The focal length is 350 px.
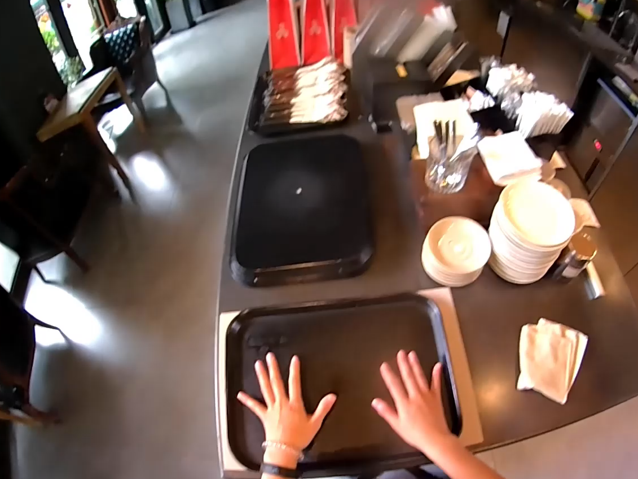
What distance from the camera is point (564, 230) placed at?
500 mm

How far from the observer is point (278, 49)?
3.658ft

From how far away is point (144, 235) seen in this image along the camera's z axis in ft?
6.676

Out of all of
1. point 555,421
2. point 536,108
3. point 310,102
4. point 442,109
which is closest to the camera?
point 555,421

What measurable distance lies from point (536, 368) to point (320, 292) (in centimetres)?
41.8

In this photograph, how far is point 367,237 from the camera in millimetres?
685

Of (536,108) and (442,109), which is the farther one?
(442,109)

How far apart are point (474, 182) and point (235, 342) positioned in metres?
0.542

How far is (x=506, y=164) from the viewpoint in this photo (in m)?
0.573

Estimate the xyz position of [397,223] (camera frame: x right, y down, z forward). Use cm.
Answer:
(16.0, -3.4, 70.2)

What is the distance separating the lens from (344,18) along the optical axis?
3.329 feet

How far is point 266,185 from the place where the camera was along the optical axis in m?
0.772

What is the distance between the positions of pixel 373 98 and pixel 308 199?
40.2 centimetres

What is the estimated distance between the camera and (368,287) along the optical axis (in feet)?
2.104

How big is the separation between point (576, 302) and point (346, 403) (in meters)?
0.507

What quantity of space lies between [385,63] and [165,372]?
5.322 ft

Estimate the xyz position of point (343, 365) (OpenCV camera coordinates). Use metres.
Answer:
(0.037, 0.214, 0.562)

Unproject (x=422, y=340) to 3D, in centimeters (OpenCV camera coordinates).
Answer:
(17.6, 17.5, 56.2)

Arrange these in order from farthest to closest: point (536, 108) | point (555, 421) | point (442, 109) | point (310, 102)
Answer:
1. point (310, 102)
2. point (442, 109)
3. point (536, 108)
4. point (555, 421)

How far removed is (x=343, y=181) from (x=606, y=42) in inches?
86.90

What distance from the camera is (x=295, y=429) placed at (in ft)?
1.522

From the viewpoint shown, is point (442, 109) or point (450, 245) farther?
point (442, 109)

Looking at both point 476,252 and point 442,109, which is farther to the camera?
point 442,109
